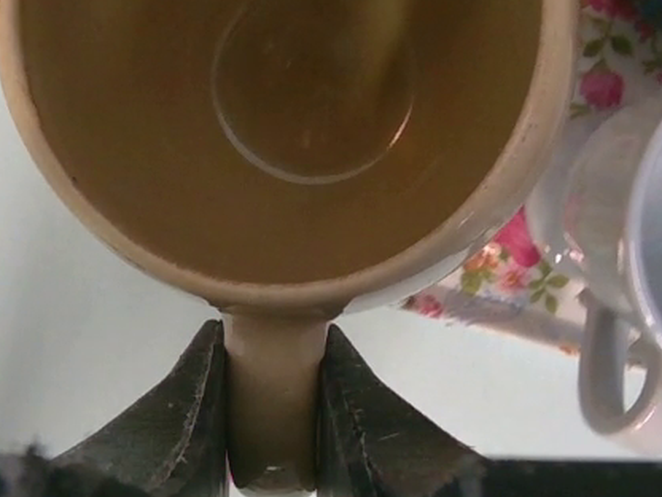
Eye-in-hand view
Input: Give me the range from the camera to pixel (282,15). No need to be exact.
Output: 6 in
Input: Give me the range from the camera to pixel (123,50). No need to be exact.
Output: 5 in
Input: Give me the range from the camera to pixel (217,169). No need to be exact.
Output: 5 in
